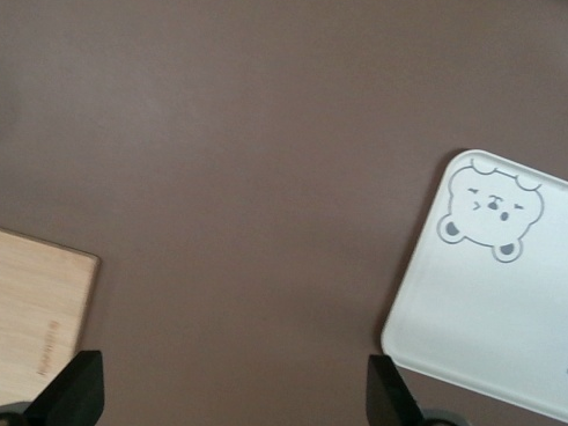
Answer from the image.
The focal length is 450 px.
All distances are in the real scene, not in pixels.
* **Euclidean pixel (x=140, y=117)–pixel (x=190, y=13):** 12.9 centimeters
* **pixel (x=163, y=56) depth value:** 49.5 centimeters
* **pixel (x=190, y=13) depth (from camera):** 49.3 centimeters
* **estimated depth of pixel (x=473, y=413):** 55.1 centimeters
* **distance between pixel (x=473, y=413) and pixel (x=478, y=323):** 11.3 centimeters
